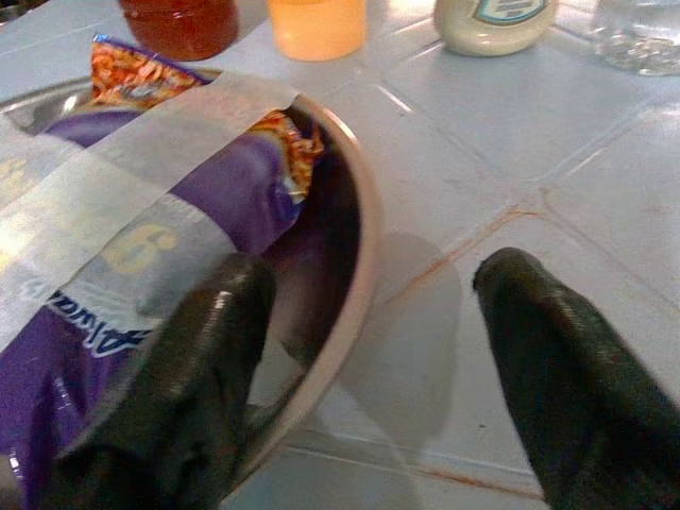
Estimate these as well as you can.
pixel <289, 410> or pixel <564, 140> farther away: Pixel <564, 140>.
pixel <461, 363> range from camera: 113 mm.
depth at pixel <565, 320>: 67 mm.
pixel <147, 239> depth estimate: 100 mm.
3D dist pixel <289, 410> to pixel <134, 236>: 55 mm.
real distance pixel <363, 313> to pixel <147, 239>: 53 mm.
